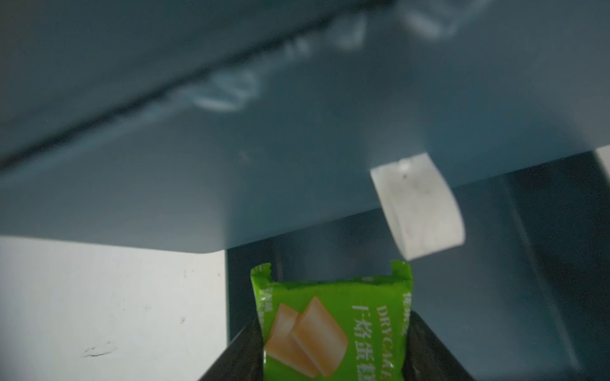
Pick the nearer of pixel x=202, y=344 and pixel x=396, y=317. Pixel x=396, y=317
Pick the nearer of pixel x=503, y=245 and pixel x=165, y=285. Pixel x=503, y=245
Pick the nearer of pixel x=307, y=341 and pixel x=555, y=304. Pixel x=307, y=341
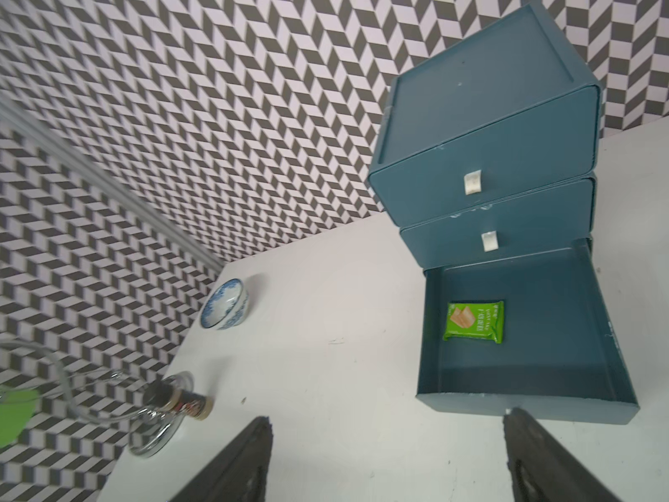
Pick the nearer of pixel x=107, y=76 and pixel x=311, y=458. Pixel x=311, y=458
Pick the nearer of pixel x=215, y=206 and pixel x=664, y=401. Pixel x=664, y=401
Pick the nearer of pixel x=552, y=476 and pixel x=562, y=379. Pixel x=552, y=476
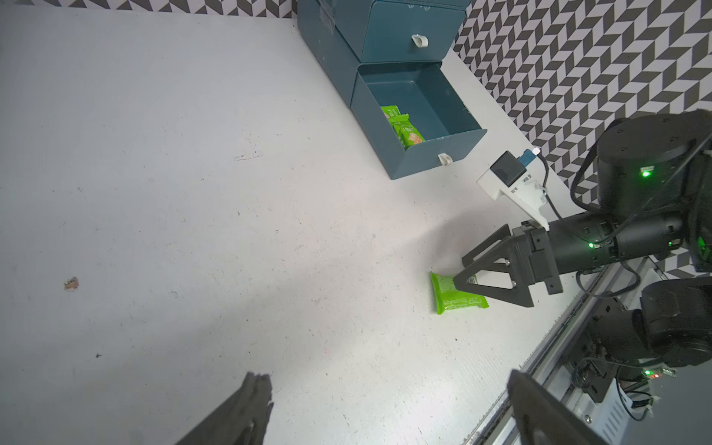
Pick the nearer of pixel x=477, y=114 and pixel x=313, y=211. Pixel x=313, y=211
Pick the nearer of pixel x=600, y=281 and pixel x=307, y=367. Pixel x=307, y=367
Pick the nearer of pixel x=346, y=338 and pixel x=592, y=395. Pixel x=346, y=338
